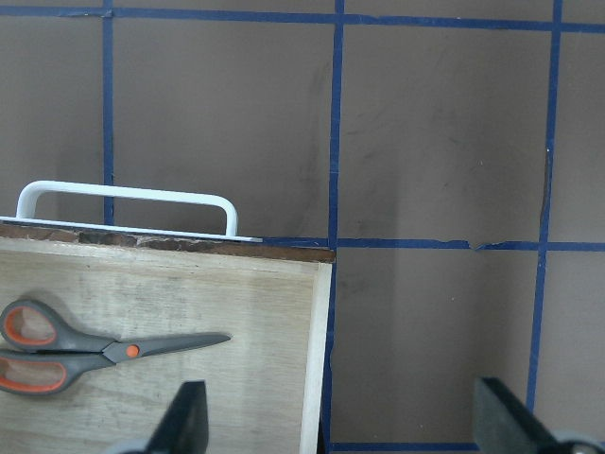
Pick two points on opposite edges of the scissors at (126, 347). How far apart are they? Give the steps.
Real span ≈ 14.9 cm
Endpoints: (16, 347), (200, 347)
Span in the image = 200 − 16 = 184 px
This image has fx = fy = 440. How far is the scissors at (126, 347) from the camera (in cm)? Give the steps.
Depth = focal length × real span ÷ span in the image = 440 × 14.9 ÷ 184 = 35.6 cm
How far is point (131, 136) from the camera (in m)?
0.469
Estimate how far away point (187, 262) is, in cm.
35.7
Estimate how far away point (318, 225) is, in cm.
48.3
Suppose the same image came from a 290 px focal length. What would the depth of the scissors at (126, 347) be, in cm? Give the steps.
Depth = focal length × real span ÷ span in the image = 290 × 14.9 ÷ 184 = 23.5 cm
